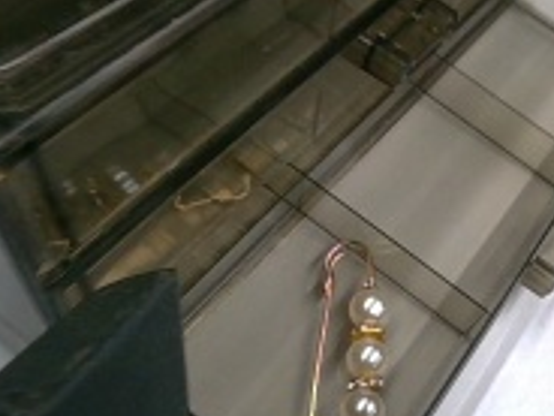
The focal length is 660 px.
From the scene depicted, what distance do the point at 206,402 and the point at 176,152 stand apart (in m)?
0.081

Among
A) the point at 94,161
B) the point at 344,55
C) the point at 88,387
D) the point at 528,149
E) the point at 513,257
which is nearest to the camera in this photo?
the point at 88,387

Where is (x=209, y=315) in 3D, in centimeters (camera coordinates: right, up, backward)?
(-1.8, -3.0, -18.8)

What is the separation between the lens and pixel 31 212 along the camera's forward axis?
0.098m

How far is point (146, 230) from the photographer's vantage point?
131 mm

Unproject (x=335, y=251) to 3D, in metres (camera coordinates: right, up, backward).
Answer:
(0.018, -0.014, -0.202)

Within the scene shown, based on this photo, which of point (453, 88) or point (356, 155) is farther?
point (453, 88)

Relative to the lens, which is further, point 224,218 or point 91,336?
point 224,218

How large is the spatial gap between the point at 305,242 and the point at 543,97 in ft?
0.383

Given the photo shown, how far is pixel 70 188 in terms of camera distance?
0.103 metres

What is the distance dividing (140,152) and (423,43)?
0.096 m

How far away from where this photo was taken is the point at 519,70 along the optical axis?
0.828 ft

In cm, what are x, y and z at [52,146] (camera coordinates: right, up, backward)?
(-2.9, 0.8, -9.4)

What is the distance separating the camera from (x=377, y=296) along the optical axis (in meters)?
0.195

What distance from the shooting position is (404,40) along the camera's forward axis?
176mm

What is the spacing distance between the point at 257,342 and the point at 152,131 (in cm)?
9.0

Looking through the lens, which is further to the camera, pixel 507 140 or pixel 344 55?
pixel 507 140

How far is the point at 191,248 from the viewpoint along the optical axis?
157 millimetres

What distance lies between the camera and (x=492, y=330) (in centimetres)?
19.3

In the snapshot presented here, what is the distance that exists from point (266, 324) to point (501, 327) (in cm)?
7.2

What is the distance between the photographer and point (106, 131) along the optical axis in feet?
0.335

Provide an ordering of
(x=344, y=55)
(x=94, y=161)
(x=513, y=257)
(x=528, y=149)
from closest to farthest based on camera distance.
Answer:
(x=94, y=161), (x=344, y=55), (x=513, y=257), (x=528, y=149)

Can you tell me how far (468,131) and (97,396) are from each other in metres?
0.190
